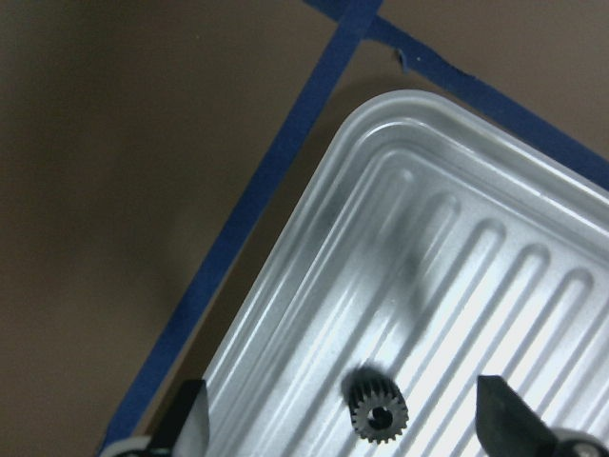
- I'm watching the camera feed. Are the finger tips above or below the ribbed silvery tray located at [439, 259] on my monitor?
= below
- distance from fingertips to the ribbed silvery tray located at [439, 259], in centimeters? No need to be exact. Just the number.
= 6
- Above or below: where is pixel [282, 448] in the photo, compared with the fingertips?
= below
